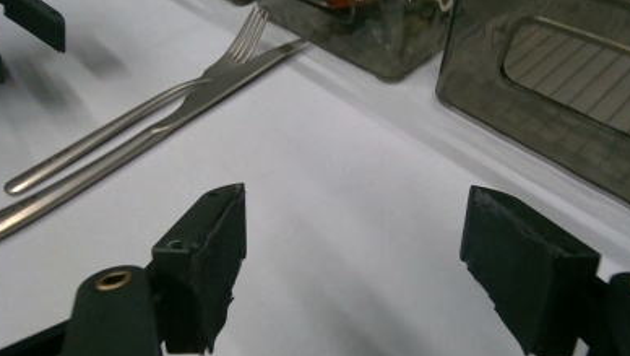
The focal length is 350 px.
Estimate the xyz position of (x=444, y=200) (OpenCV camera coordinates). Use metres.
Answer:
(0.061, 0.011, 0.164)

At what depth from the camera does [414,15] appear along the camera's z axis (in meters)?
0.195

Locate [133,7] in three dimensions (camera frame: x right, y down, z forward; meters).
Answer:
(-0.175, -0.166, 0.344)

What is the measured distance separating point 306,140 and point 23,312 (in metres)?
0.152

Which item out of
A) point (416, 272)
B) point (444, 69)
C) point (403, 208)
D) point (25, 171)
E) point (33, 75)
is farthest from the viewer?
point (33, 75)

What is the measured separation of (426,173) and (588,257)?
0.113 m

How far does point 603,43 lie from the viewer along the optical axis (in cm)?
12.6

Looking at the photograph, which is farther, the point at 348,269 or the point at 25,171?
the point at 25,171

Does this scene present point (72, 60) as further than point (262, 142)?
Yes

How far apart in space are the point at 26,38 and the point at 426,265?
393mm

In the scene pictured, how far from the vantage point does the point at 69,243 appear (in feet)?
0.571

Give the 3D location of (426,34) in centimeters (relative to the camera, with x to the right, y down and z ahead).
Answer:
(6.8, -8.7, 21.3)

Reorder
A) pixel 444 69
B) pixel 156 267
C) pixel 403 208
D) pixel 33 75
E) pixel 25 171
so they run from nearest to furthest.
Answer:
pixel 156 267 → pixel 403 208 → pixel 444 69 → pixel 25 171 → pixel 33 75

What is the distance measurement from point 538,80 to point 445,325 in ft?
0.524

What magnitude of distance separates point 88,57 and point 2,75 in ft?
0.299

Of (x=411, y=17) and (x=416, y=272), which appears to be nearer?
(x=416, y=272)

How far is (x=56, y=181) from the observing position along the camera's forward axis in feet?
0.663

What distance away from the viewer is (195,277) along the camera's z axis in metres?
0.066

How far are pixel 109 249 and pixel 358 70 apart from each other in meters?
0.178

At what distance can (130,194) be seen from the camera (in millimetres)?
189

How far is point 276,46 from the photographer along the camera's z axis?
0.266 meters

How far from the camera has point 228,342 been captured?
135mm

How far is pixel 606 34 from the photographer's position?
0.124 meters
